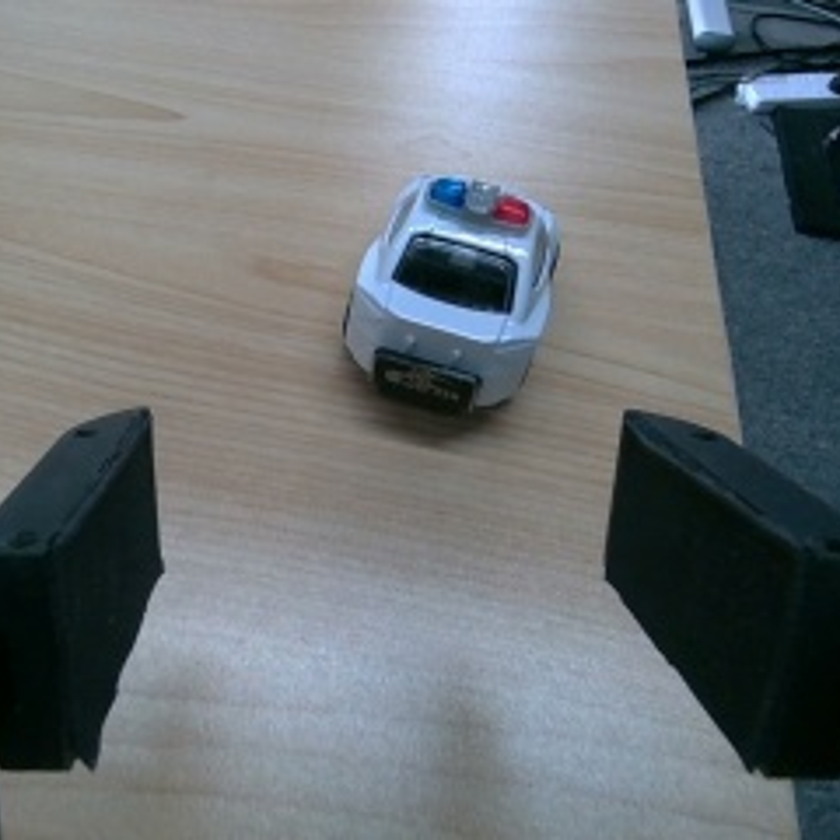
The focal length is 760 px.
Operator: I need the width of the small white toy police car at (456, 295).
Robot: It's about 39 mm across.
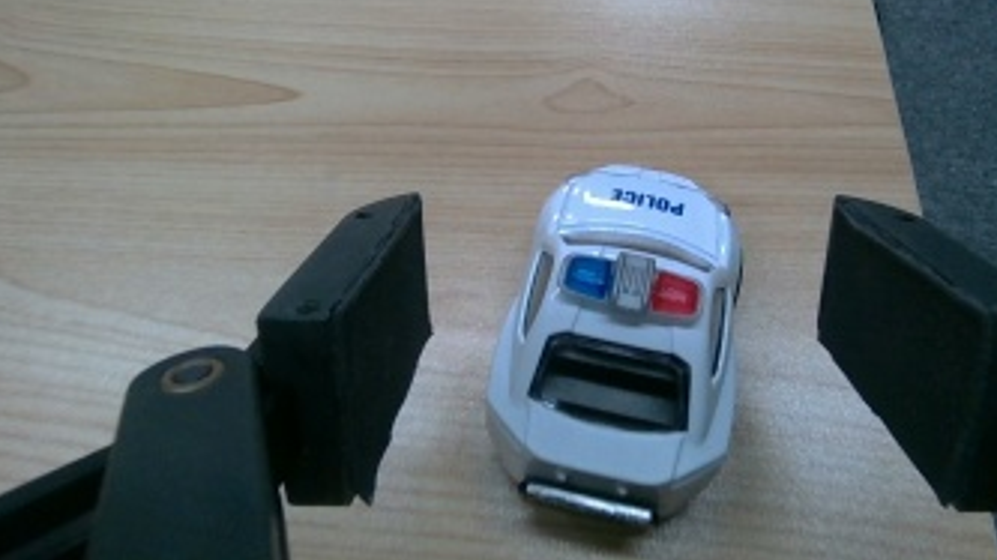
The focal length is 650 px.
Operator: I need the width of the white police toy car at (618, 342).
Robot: It's about 39 mm across.
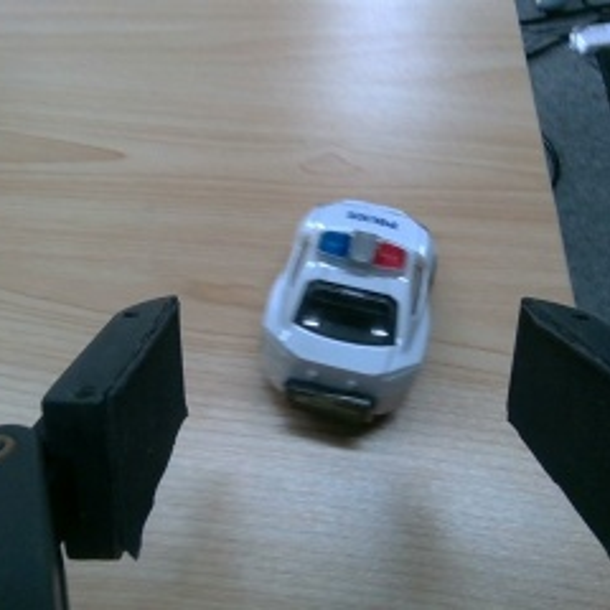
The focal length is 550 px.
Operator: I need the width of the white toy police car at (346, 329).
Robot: It's about 40 mm across.
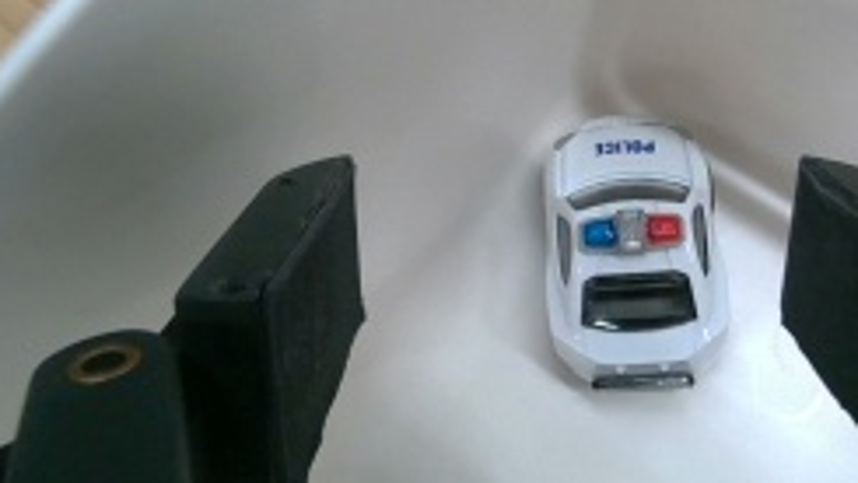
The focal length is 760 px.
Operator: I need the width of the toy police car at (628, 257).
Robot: It's about 37 mm across.
